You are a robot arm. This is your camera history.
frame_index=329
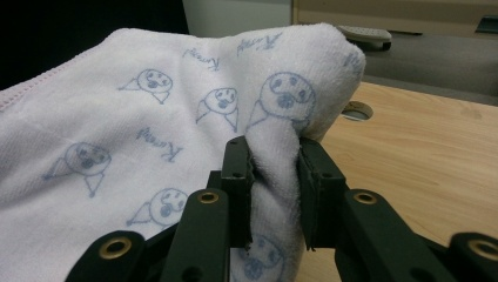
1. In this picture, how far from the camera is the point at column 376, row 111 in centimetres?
Roughly 38.2 cm from the viewpoint.
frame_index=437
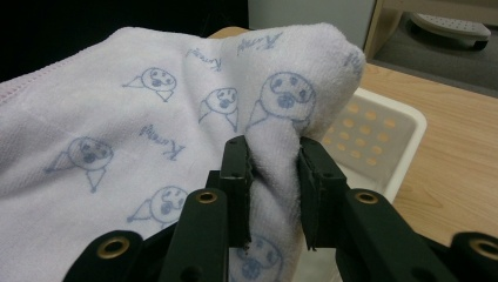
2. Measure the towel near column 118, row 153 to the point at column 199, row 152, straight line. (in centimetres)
My estimate is 3.6 cm.
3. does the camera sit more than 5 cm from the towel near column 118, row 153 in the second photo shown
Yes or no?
yes
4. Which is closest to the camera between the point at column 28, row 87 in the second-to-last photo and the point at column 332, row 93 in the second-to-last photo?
The point at column 332, row 93 in the second-to-last photo is closer to the camera.
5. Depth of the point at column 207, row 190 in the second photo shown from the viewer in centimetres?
The depth is 7.2 cm.
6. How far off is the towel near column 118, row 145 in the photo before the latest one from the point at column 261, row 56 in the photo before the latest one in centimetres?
That's roughly 7.1 cm.
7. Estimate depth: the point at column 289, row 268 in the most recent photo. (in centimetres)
Roughly 8.9 cm.
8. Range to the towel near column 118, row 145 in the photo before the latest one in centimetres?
Roughly 10.9 cm.
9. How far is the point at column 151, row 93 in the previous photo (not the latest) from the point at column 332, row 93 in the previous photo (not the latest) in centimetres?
My estimate is 8.9 cm.
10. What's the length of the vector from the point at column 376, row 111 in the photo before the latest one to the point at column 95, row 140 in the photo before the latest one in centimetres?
Looks like 38.0 cm.
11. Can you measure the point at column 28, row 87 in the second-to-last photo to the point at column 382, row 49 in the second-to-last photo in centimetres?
Estimated: 191.8 cm.
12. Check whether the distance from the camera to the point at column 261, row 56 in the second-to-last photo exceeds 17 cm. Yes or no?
no
